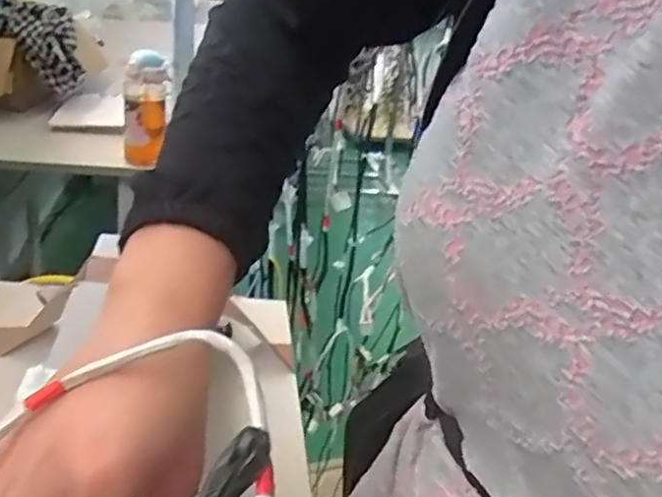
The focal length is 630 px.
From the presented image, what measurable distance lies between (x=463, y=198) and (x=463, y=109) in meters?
0.03

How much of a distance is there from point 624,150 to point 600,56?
2.9 centimetres

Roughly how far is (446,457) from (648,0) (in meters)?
0.23

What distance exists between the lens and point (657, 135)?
0.18m

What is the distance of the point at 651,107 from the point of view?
0.18 metres

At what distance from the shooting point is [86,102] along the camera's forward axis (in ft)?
5.17

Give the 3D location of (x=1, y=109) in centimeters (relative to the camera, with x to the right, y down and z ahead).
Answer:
(-75.7, -31.9, 134.3)

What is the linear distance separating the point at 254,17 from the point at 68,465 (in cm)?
25.6

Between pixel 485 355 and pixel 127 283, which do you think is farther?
pixel 127 283

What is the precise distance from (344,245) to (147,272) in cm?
67.4

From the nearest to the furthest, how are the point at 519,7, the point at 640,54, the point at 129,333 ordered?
the point at 640,54 < the point at 519,7 < the point at 129,333

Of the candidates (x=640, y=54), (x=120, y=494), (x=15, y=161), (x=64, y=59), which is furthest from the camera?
(x=64, y=59)

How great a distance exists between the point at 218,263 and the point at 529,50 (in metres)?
0.16

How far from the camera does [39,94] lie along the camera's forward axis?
4.731 ft

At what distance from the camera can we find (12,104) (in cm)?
136.7

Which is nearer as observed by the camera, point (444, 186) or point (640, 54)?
point (640, 54)

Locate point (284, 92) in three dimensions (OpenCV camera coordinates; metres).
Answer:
(-0.026, -0.086, 0.344)

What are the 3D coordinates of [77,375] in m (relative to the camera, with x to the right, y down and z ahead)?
(-0.105, 0.052, 0.250)

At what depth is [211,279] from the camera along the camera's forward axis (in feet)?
0.96

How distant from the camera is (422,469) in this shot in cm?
34.4

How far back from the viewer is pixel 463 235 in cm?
22.3

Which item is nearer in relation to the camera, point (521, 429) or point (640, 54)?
point (640, 54)

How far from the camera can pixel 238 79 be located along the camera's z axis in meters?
0.34
